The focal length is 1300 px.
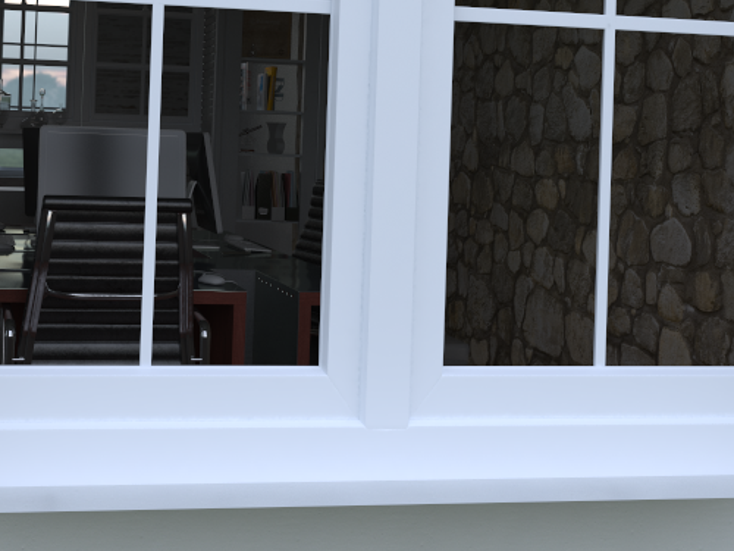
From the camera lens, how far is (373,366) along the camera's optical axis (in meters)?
2.02

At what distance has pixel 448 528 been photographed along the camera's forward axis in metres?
2.23

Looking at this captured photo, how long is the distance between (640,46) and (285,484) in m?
2.64

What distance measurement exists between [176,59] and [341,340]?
606 centimetres

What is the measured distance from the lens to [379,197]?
78.4 inches

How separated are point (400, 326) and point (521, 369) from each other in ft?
0.74

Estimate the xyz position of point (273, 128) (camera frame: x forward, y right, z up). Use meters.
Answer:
(7.77, -0.56, 0.88)

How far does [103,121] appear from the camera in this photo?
303 inches

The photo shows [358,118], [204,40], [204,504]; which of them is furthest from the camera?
[204,40]

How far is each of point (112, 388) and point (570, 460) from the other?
730 mm

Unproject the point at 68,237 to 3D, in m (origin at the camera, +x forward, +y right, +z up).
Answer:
(3.55, -0.82, 0.10)

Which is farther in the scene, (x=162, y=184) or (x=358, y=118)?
(x=162, y=184)

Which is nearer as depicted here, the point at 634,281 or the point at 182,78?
the point at 634,281

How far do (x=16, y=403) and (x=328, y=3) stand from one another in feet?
2.49

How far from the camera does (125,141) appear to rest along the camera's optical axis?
4.21m

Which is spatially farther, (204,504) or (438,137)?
(438,137)

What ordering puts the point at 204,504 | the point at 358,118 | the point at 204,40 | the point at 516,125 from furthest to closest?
the point at 204,40 > the point at 516,125 > the point at 358,118 > the point at 204,504

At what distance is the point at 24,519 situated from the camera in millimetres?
2019

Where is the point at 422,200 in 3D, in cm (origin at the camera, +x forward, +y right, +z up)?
(203, 8, 12)

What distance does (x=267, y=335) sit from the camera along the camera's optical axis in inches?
174

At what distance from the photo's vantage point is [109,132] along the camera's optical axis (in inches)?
165

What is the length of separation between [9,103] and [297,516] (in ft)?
18.7

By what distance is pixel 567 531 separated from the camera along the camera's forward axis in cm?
229
